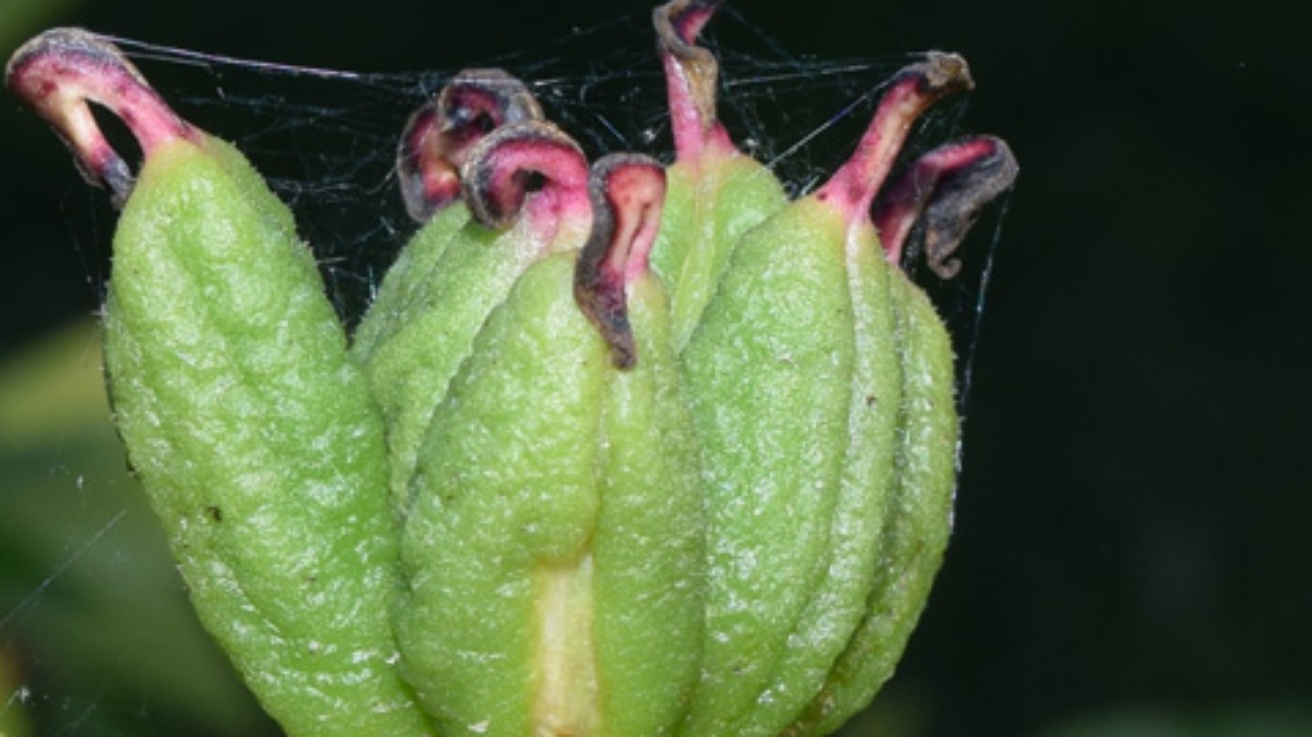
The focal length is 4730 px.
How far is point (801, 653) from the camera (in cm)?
17.9
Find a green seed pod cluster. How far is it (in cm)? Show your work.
Position in the image: (546, 428)
Opposite edges: (113, 368), (951, 497)
Size in the image = √((951 − 113)² + (497 − 368)²) = 848 px
Actual size ≈ 3.2 cm
Depth = focal length × actual size / size in the image = 4730 × 3.2 / 848 = 17.8 cm
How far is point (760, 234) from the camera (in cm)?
17.6
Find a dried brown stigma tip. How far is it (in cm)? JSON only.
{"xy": [617, 247], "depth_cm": 17.1}
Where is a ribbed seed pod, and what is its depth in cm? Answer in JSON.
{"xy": [247, 428], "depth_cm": 17.7}
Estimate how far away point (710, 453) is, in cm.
17.6
